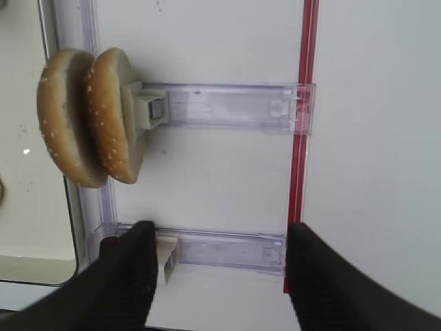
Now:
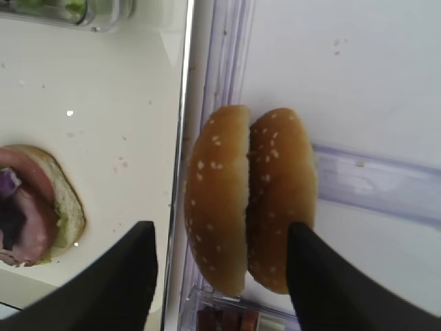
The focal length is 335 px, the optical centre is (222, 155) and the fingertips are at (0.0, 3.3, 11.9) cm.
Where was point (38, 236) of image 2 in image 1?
out of view
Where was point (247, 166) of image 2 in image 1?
[64, 77]
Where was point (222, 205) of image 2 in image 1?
[48, 103]
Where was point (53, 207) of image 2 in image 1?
out of view
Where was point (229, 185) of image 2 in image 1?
[51, 89]
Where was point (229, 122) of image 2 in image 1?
[57, 53]
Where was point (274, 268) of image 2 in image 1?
[109, 154]
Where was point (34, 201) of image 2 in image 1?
out of view
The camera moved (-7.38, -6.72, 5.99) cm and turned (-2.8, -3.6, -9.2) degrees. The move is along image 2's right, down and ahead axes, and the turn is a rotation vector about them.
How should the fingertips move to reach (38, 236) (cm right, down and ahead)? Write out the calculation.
Same point in image 1: out of view, so can't triangulate
Depth by eye ≈ 23.1 cm
Right of the camera ≈ -12.5 cm
Down from the camera ≈ 5.6 cm
From the fingertips = (right, down, depth) - fingertips = (-12.5, 5.6, 23.1) - (0.0, 3.3, 11.9) = (-12.5, 2.3, 11.2) cm
Would closing now pinch that exact spot? no
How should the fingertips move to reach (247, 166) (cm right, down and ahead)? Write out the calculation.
Same point in image 1: (64, 77)
Lens distortion: small
Without the rotation = (64, 77) rotated by (2.8, 3.6, 9.2) degrees = (102, 39)
Shift in x = 102 - 247 = -145 px
Pixels from centre = 102 - 222 = -120 px
Depth = (focal length × move right - pixels from centre × move ahead) / shift = (335 × (-7.38) - (-120) × 5.99) / (-145) = (-2472.3 - (-718.8)) / (-145) = -1753.5 / (-145) = 12.1 cm
Right of the camera = (x - centre x) × depth / focal length = (247 - 222) × 12.1 / 335 = 0.9 cm
Down from the camera = (y - centre y) × depth / focal length = (166 - 155) × 12.1 / 335 = 0.4 cm
From the fingertips = (right, down, depth) - fingertips = (0.9, 0.4, 12.1) - (0.0, 3.3, 11.9) = (0.9, -2.9, 0.2) cm
Would closing now pinch that exact spot? no
